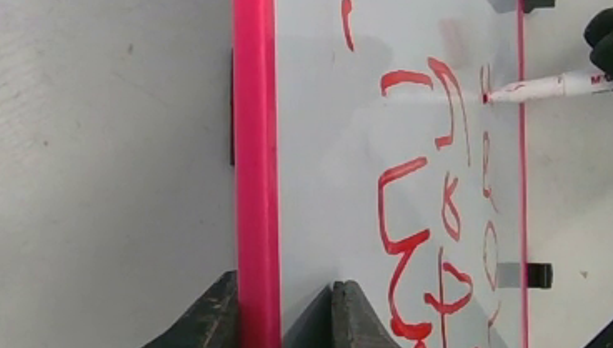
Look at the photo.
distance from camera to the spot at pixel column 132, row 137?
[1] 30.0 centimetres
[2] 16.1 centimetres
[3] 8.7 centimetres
[1]
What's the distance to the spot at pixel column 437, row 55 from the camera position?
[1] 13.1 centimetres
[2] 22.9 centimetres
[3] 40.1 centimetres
[2]
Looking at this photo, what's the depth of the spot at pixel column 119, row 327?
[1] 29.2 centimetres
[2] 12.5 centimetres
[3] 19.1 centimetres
[1]
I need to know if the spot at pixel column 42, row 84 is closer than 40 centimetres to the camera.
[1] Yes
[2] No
[1]
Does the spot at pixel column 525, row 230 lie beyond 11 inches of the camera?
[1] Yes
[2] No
[1]
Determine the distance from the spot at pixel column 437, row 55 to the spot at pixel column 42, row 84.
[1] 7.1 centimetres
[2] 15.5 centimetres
[2]
